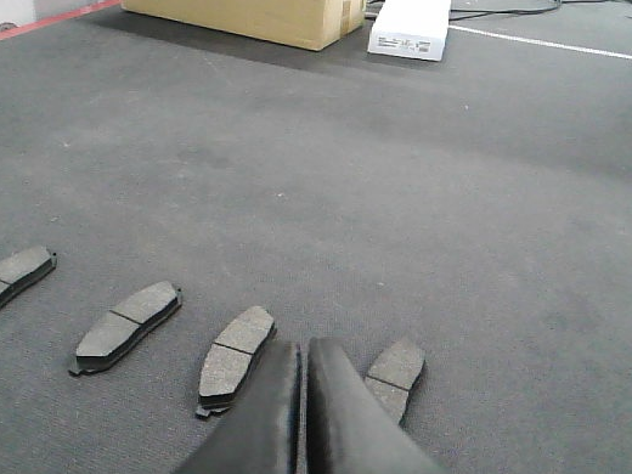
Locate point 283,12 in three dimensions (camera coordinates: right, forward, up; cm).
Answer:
(-6.0, 111.8, 41.9)

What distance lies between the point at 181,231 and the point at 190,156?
0.169m

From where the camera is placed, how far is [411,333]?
1.639 ft

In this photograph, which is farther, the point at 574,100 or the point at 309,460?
the point at 574,100

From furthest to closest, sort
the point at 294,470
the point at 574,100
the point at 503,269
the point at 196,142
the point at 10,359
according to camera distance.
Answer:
the point at 574,100
the point at 196,142
the point at 503,269
the point at 10,359
the point at 294,470

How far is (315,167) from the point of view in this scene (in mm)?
739

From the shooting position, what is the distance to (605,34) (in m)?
1.416

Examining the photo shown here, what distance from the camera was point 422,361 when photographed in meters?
0.457

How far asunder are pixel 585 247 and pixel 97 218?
50.2 cm

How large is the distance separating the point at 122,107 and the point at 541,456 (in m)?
0.692

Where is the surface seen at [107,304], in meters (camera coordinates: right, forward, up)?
(-0.175, 0.502, -0.057)

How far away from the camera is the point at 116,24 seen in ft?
3.873

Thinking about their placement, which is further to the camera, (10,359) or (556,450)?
(10,359)

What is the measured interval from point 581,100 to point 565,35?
438mm

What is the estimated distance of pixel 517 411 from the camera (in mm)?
440

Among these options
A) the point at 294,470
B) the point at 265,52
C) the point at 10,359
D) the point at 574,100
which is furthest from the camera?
the point at 265,52

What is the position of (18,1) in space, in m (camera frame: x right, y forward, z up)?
(-0.569, 1.142, 0.451)

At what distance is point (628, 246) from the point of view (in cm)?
64.3

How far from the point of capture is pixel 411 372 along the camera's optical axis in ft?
1.461

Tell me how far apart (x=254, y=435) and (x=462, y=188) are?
0.667 m

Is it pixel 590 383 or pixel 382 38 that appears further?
pixel 382 38

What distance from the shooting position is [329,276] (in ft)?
1.826

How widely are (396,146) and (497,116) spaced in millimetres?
222
